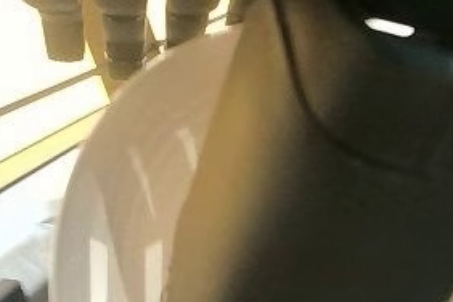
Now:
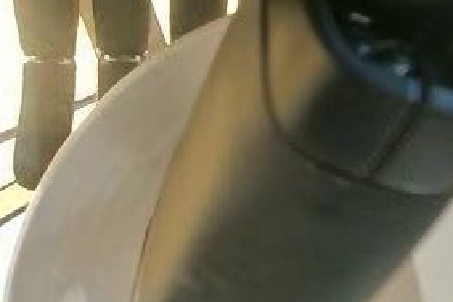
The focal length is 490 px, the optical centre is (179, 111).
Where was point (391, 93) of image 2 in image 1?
on the gripper
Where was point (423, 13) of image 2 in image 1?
on the gripper
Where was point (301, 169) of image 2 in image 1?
on the gripper
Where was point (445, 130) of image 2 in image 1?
on the gripper
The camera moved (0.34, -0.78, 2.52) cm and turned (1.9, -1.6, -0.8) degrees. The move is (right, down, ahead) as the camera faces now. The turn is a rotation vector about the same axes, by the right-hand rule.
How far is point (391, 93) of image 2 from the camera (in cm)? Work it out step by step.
In image 1: it moves with the camera, so can't triangulate
Depth by eye ≈ 5.0 cm
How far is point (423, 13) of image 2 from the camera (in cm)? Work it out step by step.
In image 1: it moves with the camera, so can't triangulate
Depth by eye ≈ 5.4 cm
